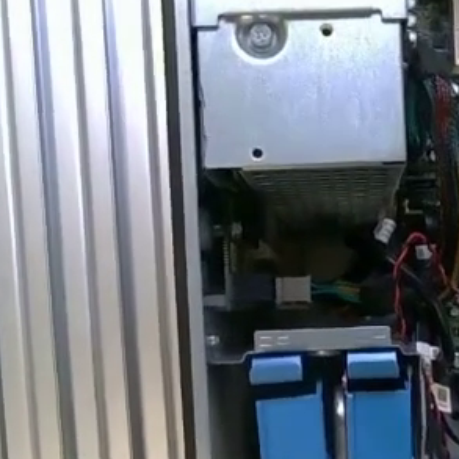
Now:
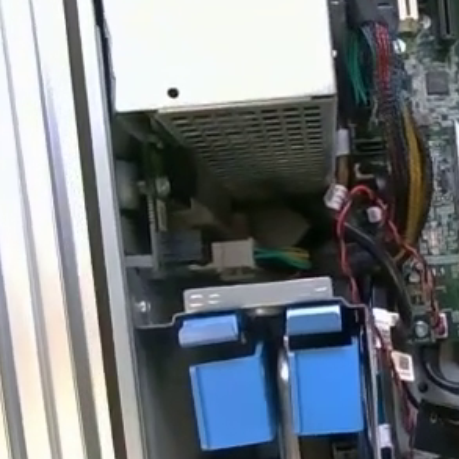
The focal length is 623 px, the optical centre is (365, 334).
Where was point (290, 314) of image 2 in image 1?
[351, 358]
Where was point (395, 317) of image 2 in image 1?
[436, 351]
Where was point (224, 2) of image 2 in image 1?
[309, 71]
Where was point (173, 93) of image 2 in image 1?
[257, 153]
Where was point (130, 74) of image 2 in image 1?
[220, 133]
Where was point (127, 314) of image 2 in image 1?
[205, 351]
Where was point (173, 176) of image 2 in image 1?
[243, 218]
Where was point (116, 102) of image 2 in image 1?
[206, 159]
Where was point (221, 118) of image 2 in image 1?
[297, 174]
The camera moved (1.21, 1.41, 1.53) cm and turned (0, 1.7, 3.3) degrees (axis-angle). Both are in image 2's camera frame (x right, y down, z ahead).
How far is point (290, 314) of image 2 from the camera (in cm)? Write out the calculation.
In image 1: (351, 358)
Lens distortion: small
With the camera's turn undone = (351, 358) rotated by (0, -1.7, -3.3) degrees = (334, 359)
Shift in y = 359 − 314 = 45 px
Pixels from centre = 359 − 334 = 25 px
Depth = (focal length × move down − pixels from centre × move ahead) / shift = (623 × 1.41 − 25 × 1.53) / 45 = (878.43 − 38.25) / 45 = 840.18 / 45 = 18.7 cm
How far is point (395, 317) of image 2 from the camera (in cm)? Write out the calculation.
In image 1: (436, 351)
Lens distortion: small
With the camera's turn undone = (436, 351) rotated by (0, -1.7, -3.3) degrees = (418, 347)
Shift in y = 347 − 317 = 30 px
Pixels from centre = 347 − 334 = 13 px
Depth = (focal length × move down − pixels from centre × move ahead) / shift = (623 × 1.41 − 13 × 1.53) / 30 = (878.43 − 19.89) / 30 = 858.54 / 30 = 28.6 cm
